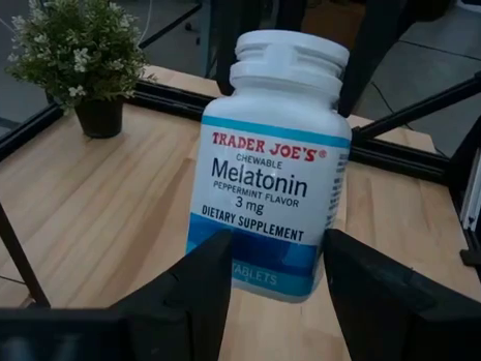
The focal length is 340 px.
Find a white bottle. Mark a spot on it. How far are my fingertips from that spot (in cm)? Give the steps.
Where the fingertips would meet: pixel (283, 247), depth ≈ 11.0 cm
White bottle: pixel (274, 134), depth ≈ 10.0 cm
Forward = object depth − fingertip depth = 10.0 − 11.0 = -1.0 cm
Right of the fingertips ≈ -0.3 cm
Down from the fingertips ≈ -3.5 cm
Straight-line distance = √(forward² + right² + down²) = √((-1.0)² + (-0.3)² + (-3.5)²) = 3.7 cm
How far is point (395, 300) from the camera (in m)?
0.065
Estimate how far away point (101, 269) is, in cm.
39.8
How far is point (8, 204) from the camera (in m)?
0.445
